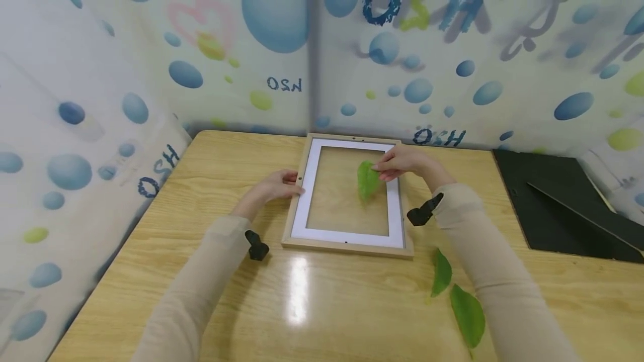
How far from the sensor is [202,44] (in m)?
0.478

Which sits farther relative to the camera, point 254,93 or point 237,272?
point 254,93

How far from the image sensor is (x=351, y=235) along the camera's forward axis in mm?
447

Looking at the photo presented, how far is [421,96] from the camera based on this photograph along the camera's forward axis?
0.537m

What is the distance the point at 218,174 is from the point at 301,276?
317 mm

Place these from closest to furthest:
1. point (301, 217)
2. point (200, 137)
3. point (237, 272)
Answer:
point (237, 272) → point (301, 217) → point (200, 137)

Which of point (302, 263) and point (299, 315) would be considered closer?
point (299, 315)

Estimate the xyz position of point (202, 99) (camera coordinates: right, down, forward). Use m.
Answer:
(-0.308, -0.224, 0.591)

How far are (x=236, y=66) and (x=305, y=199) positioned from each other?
0.347 metres

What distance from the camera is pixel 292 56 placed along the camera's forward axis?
47.0 centimetres

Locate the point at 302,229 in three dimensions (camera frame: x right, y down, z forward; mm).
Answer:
(-47, 105, 457)

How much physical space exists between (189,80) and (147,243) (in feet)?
1.295

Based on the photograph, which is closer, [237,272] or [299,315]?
[299,315]

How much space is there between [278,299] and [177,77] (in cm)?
55.7

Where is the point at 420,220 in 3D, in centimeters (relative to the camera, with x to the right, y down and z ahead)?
(15.3, 7.3, 39.2)

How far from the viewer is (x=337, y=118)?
2.005 ft

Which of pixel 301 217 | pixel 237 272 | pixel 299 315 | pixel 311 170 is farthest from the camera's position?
pixel 311 170

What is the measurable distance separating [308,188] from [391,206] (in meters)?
0.178

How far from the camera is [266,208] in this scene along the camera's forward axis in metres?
0.502

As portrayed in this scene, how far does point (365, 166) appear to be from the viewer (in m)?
0.495

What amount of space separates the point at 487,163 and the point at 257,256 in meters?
0.589

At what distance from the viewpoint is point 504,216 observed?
1.649ft

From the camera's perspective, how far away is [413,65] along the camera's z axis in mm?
482
